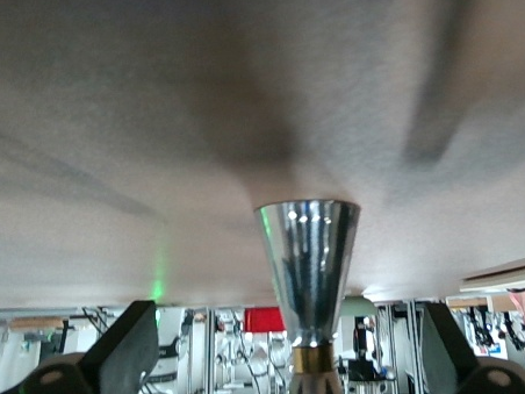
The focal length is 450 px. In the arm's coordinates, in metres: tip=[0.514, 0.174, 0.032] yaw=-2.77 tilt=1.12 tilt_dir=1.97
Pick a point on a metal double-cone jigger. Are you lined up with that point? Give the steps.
Metal double-cone jigger: at (308, 234)
Going straight down, the gripper lands at: (290, 328)
Gap right in the picture ≈ 0.009 m
Gap up in the picture ≈ 0.018 m
Picture right, in the arm's axes = (cos(yaw), sin(yaw)) = (cos(-2.77), sin(-2.77)) = (-0.932, -0.363)
Picture up, in the arm's axes = (-sin(yaw), cos(yaw)) = (0.363, -0.932)
Move = gap right × picture right + gap up × picture up = 0.009 × (-0.932, -0.363) + 0.018 × (0.363, -0.932) = (-0.002, -0.020) m
Target = tip + move = (0.514, 0.174) + (-0.002, -0.020) = (0.512, 0.154) m
Distance to move = √((-0.002)² + (-0.020)²) = 0.02010 m
Lined up (within 0.02 m)? 0.02010 ≥ 0.02, so no
